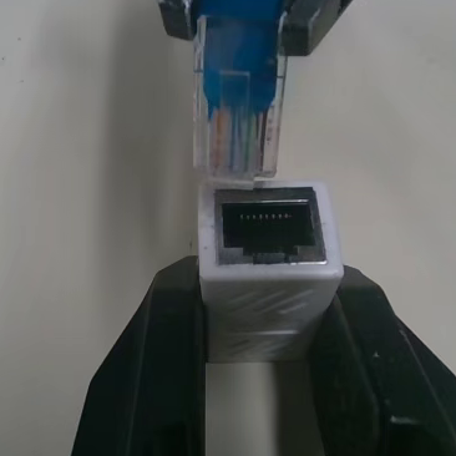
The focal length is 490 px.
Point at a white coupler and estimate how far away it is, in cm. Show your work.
Position in the image: (266, 253)
Edges: (199, 273), (341, 268)
Size in the image = √((341 − 199)² + (273 − 268)²) = 142 px
Physical size ≈ 2.1 cm
Depth = focal length × physical size / size in the image = 490 × 2.1 / 142 = 7.2 cm
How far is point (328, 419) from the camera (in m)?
0.076
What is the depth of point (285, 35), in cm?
6.8
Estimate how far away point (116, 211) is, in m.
0.114
